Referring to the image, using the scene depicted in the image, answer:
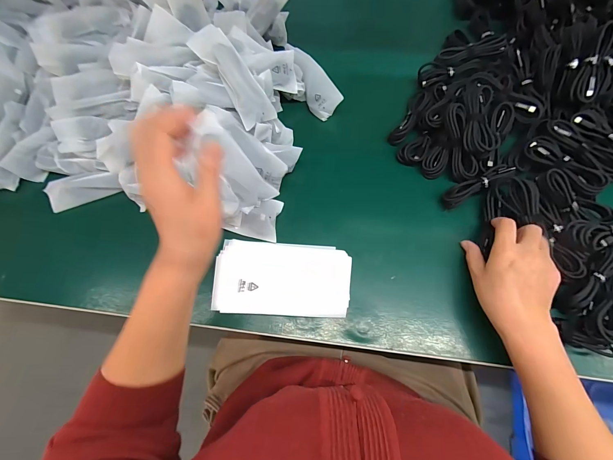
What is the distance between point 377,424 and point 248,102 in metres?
0.401

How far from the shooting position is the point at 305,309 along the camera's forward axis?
1.245ft

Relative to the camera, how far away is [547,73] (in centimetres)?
43.8

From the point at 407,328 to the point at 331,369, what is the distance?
4.32 inches

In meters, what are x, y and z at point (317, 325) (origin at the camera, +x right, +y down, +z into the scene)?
(0.014, 0.124, 0.372)

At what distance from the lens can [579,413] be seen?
0.281m

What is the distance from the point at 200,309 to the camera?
380 mm

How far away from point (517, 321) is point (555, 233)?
0.163 meters

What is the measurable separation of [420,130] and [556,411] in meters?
0.389

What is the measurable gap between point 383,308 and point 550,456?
0.210 meters

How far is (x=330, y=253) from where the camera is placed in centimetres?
40.4

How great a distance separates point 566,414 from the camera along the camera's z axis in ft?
0.921

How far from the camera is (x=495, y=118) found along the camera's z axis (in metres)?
0.433

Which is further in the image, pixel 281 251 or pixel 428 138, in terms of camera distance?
pixel 428 138

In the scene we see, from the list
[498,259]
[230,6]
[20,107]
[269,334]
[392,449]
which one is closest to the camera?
[392,449]

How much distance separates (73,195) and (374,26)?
659 millimetres

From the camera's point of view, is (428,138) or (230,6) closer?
(428,138)

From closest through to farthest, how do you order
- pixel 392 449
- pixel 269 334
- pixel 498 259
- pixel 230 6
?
1. pixel 392 449
2. pixel 498 259
3. pixel 269 334
4. pixel 230 6

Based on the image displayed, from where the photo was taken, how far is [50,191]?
42.3 cm

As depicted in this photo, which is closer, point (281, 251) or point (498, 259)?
point (498, 259)

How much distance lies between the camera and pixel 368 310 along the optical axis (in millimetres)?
376

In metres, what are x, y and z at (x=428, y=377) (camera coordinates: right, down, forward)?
(0.179, 0.216, 0.421)

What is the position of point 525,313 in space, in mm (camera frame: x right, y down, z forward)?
(232, 88, 304)
